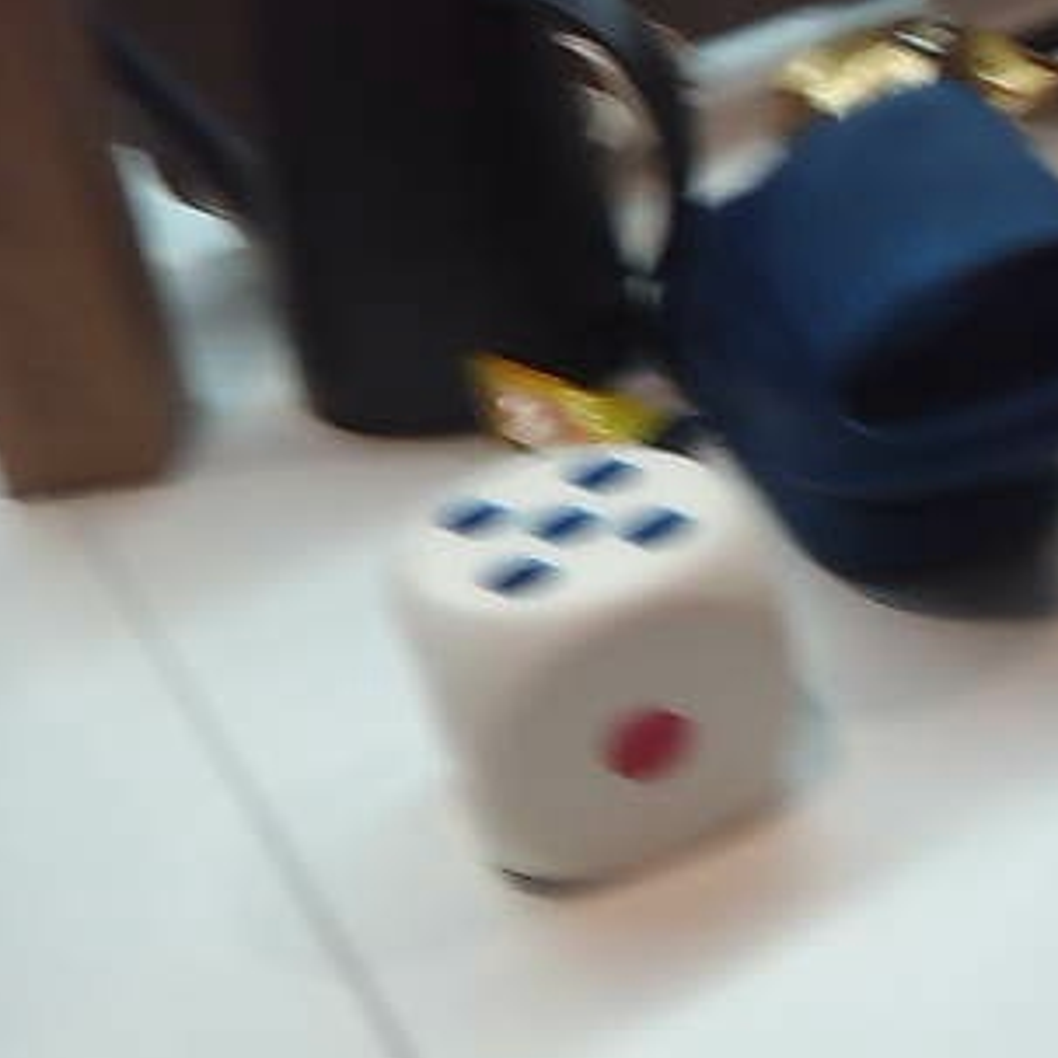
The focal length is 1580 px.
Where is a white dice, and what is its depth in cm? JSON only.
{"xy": [584, 591], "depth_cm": 34.7}
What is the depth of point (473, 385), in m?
0.57
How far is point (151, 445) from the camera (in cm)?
58.6
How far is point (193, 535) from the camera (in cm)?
56.3
